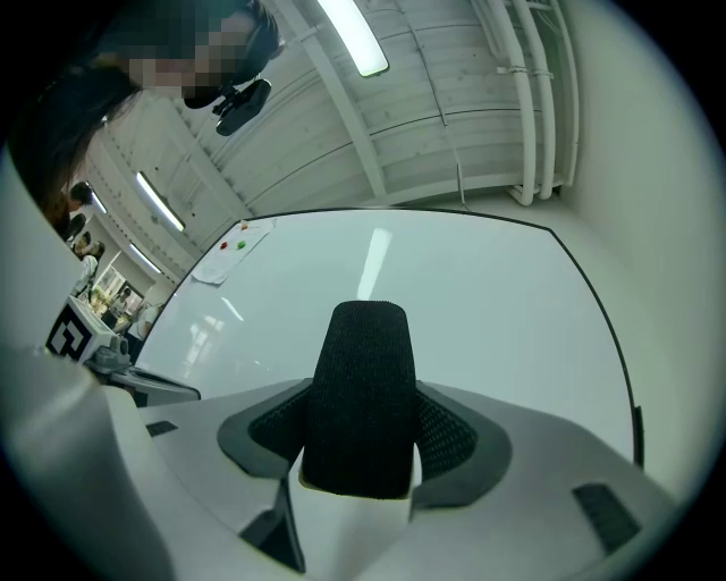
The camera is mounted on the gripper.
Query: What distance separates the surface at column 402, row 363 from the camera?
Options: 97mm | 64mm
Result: 97mm
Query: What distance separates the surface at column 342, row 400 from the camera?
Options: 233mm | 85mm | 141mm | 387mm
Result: 85mm
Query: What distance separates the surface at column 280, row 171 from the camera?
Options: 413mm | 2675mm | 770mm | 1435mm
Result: 1435mm
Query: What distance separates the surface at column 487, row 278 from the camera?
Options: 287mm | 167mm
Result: 287mm
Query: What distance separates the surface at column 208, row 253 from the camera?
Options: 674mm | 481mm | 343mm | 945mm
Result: 481mm
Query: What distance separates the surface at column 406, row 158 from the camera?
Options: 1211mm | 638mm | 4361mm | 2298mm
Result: 1211mm
